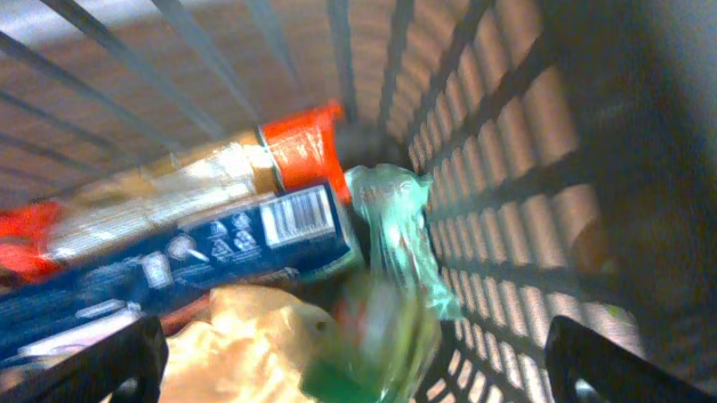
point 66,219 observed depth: 0.285 m.
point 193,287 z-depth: 0.245 m.
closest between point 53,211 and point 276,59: Point 276,59.
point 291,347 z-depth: 0.255 m.
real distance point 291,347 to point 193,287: 0.078 m.
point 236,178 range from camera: 0.282 m.
